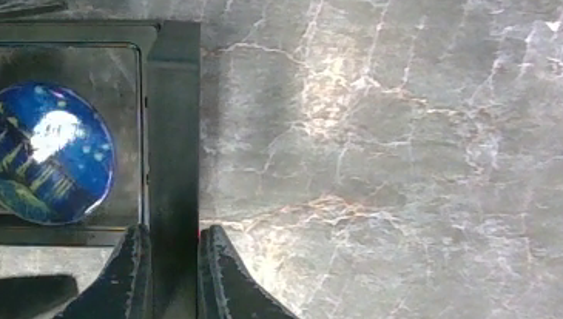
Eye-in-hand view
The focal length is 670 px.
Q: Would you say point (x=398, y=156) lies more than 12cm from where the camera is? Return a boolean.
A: true
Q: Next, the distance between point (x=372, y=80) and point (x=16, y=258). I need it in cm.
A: 13.0cm
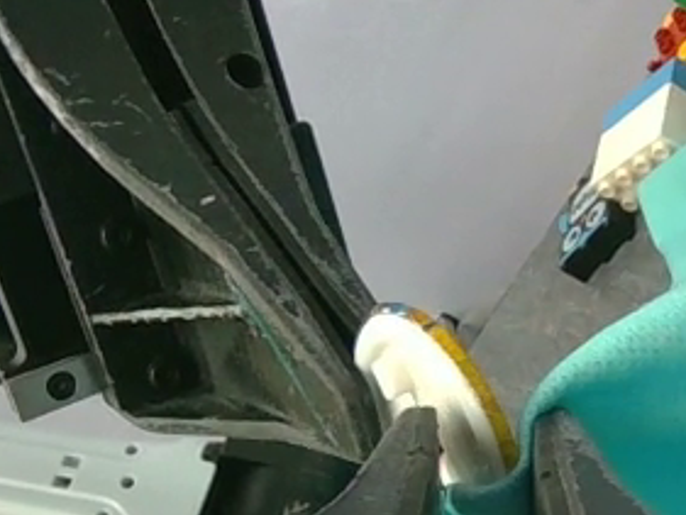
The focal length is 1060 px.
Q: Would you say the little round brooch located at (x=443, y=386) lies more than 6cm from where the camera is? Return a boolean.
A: true
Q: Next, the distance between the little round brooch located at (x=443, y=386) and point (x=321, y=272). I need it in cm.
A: 4.2cm
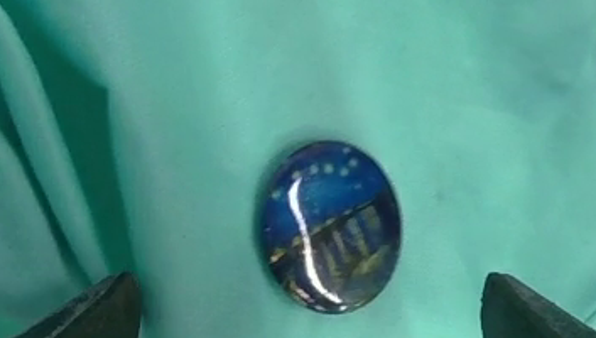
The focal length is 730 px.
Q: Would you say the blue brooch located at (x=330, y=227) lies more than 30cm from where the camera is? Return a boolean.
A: false
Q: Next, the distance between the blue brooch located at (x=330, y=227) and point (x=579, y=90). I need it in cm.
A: 11.7cm
